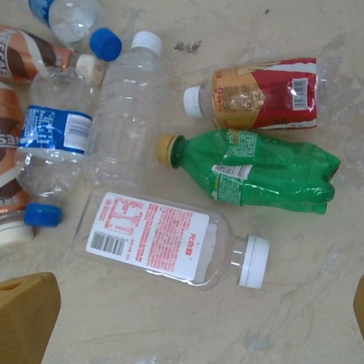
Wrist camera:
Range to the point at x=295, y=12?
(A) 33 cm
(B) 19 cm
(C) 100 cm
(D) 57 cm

A

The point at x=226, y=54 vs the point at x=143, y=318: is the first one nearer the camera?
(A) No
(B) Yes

A

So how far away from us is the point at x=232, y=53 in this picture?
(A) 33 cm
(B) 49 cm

A

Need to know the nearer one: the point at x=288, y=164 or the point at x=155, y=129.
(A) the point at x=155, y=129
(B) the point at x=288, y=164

B

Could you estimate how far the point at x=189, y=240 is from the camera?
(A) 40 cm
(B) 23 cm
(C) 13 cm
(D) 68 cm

B

